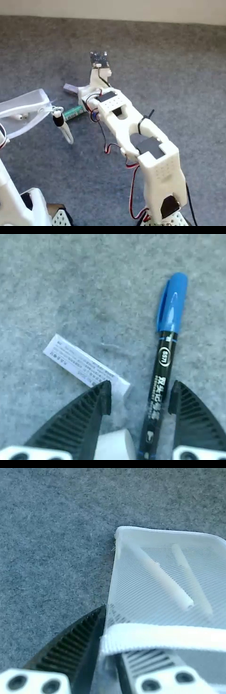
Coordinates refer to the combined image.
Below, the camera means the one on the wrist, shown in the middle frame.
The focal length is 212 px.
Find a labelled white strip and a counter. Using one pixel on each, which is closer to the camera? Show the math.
Labelled white strip: at (83, 367), depth ≈ 14.4 cm
Counter: at (41, 290), depth ≈ 16.9 cm
Depths: 14.4 < 16.9
Closer to the camera: labelled white strip
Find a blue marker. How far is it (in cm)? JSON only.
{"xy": [164, 361], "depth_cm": 13.1}
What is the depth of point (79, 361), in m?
0.146
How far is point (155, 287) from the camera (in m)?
0.150
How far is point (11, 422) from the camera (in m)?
0.147
